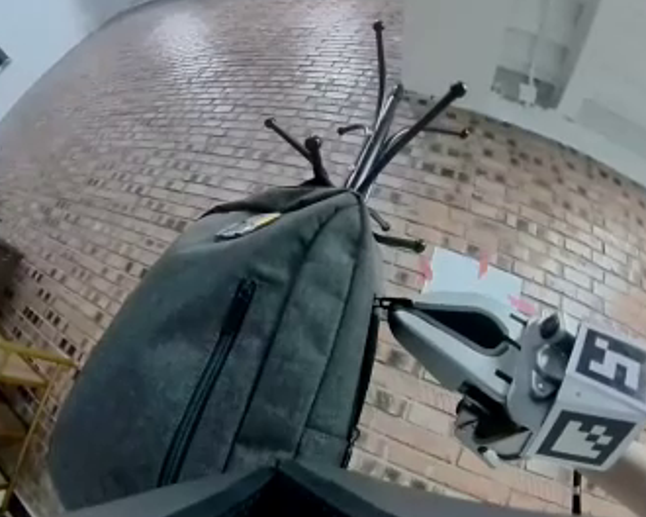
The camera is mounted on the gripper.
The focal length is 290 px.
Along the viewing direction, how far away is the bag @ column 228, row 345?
Looks like 180 millimetres.

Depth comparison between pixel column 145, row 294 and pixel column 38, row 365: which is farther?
It would be pixel column 38, row 365.

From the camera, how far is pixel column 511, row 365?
Depth: 187 millimetres.

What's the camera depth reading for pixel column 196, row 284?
212 millimetres.

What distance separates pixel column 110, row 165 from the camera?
Around 1323 millimetres.

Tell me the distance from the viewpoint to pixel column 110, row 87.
I'd say 1823 millimetres.

